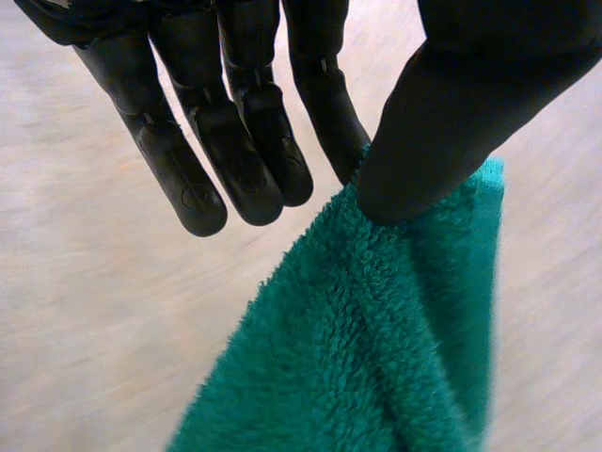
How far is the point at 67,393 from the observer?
47.3 centimetres

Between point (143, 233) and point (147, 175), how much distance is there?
9.7 centimetres

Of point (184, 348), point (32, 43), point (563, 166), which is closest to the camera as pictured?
point (184, 348)

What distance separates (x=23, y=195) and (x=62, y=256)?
0.381 feet

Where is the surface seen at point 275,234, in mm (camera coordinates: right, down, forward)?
(-43, 9, 589)

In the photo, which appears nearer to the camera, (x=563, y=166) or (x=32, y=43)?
(x=32, y=43)

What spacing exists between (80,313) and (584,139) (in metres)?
0.987

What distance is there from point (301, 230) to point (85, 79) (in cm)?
45.1

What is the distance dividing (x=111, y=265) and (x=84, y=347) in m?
0.115

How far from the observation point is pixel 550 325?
617 millimetres

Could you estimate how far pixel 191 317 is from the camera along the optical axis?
0.528m

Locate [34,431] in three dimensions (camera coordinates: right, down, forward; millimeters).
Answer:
(-332, 251, 455)

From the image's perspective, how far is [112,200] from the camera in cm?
56.4

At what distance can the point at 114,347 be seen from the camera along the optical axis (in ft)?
1.635

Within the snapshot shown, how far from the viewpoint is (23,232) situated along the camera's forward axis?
527mm

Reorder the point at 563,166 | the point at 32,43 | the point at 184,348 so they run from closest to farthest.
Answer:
the point at 184,348 → the point at 32,43 → the point at 563,166

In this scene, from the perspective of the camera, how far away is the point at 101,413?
472 millimetres

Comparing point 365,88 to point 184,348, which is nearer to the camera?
point 184,348

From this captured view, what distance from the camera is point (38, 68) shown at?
2.020 feet

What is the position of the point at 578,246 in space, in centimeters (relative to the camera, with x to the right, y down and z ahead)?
(51.3, 3.2, 67.9)

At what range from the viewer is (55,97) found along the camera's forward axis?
0.604m

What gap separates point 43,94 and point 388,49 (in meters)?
0.640
